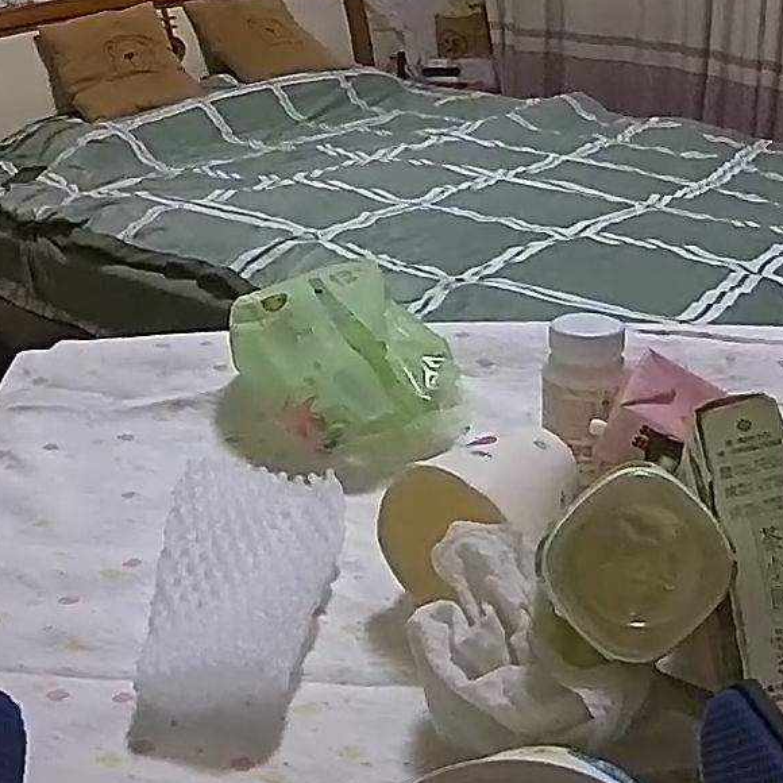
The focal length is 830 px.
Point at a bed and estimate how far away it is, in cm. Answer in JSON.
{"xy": [442, 186], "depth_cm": 163.0}
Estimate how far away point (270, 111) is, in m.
2.29
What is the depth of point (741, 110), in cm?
273.3
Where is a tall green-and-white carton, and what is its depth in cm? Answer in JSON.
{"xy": [772, 571], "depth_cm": 24.2}
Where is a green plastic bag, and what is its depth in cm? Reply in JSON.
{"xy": [340, 369], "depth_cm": 45.6}
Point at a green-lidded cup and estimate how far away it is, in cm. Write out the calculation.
Location: (637, 564)
Edge pixels: (572, 628), (700, 500)
Apparent size = √((700 - 572)² + (628 - 500)²) = 181 px
True size ≈ 5.1 cm
Distance from the camera = focal length · true size / apparent size = 830 · 5.1 / 181 = 23.4 cm
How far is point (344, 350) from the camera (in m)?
0.47
